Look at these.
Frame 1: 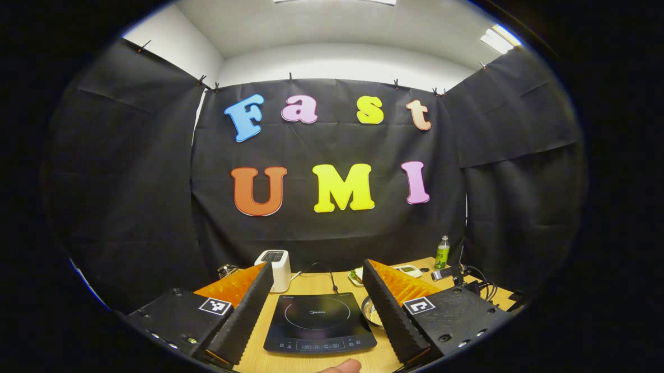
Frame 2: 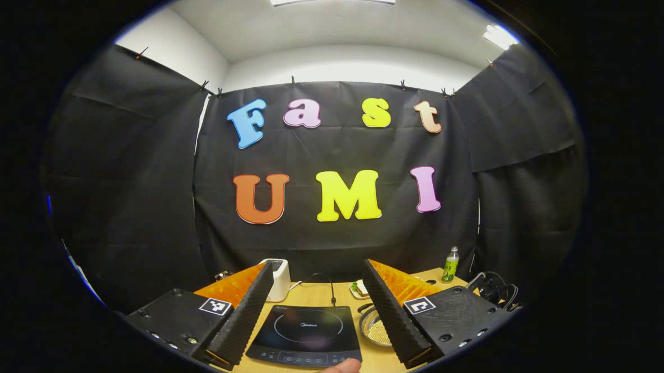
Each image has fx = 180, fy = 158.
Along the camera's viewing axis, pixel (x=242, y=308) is 6.3 cm out.
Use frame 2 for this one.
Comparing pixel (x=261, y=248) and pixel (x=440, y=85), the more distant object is pixel (x=440, y=85).
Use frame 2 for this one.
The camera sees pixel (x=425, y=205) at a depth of 86.8 cm.
